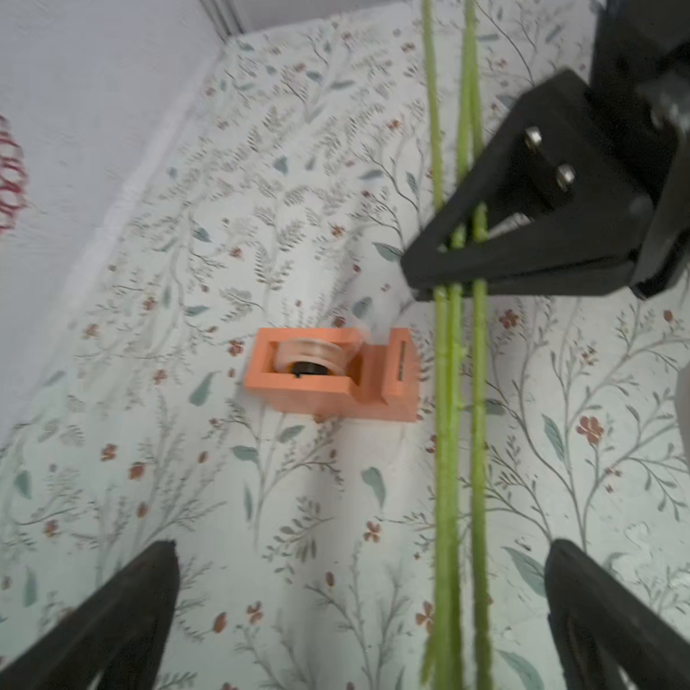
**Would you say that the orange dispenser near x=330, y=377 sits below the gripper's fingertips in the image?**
no

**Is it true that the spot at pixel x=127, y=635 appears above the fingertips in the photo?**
no

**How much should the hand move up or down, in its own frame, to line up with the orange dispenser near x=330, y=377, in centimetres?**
4.2 cm down

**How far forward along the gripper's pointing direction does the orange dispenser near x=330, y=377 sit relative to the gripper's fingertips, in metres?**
around 0.147 m

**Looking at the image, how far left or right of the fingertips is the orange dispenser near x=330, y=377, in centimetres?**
2.6 cm left

